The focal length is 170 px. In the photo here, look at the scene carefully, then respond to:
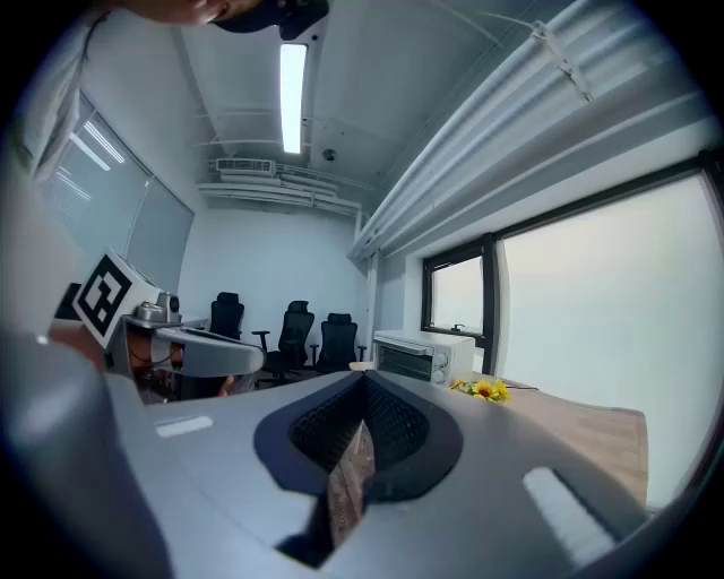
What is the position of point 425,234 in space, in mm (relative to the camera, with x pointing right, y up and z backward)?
(642, 552, -1665)

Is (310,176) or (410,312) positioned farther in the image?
(310,176)

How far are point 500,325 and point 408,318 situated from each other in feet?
3.438

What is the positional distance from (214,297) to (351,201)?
264.4 centimetres

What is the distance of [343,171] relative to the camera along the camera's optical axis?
7.923 ft

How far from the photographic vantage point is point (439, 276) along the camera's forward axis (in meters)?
1.925

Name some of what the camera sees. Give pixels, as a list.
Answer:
- ceiling strip light (293,97)

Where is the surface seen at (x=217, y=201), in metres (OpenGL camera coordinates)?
(-2.559, 1.507, -2.243)

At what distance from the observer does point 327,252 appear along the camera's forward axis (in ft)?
9.176

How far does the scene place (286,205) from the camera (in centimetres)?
265.1

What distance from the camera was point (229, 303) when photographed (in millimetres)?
2129

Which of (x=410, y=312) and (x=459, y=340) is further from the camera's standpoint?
(x=410, y=312)

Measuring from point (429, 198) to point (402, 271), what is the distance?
1.079 meters

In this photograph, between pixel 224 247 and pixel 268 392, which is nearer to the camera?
pixel 268 392

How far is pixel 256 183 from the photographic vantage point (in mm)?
2008

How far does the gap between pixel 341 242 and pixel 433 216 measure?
70.25 inches

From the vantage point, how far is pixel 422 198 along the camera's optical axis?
48.02 inches

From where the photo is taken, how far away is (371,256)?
8.970 feet
